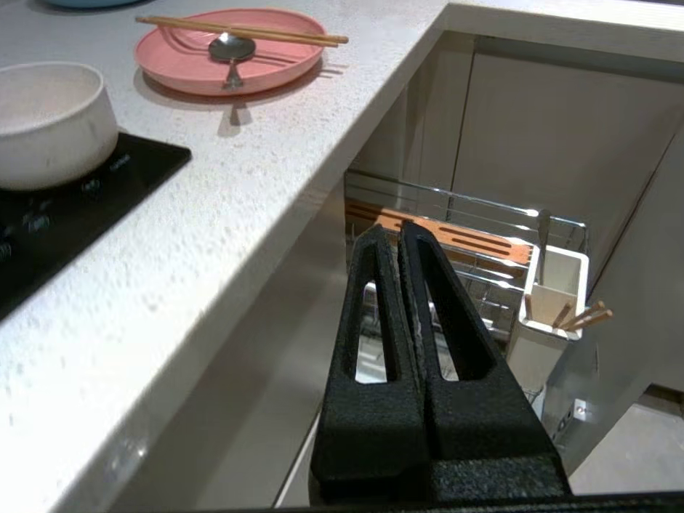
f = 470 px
What's the distance between point 58,339 and point 49,262 in mm? A rough figure will do. Reply in plain English.
=> As the crow flies, point 58,339 to point 49,262 is 56 millimeters.
I want to know how far point 58,339 is from the camera. Measure in mm. A rough figure will do. Reply in plain English.
=> Measured from the camera, point 58,339 is 246 millimeters away.
Give me the depth of point 49,262. Measure in mm. A rough figure will do. Reply in plain English.
=> From the viewpoint of this photo, point 49,262 is 278 millimeters away.
Point 5,242 is how far from the camera in mm? A rough figure will do. Reply in plain English.
=> The distance between the lens and point 5,242 is 290 millimeters.
What distance separates point 7,246 from the camera in mm? A rough figure will do. Reply in plain English.
=> Along the camera's viewing axis, point 7,246 is 288 millimeters out.
What is the distance between the camera and point 144,431 in mm? A rough figure will do. Reply in plain English.
=> Judging by eye, point 144,431 is 235 millimeters from the camera.
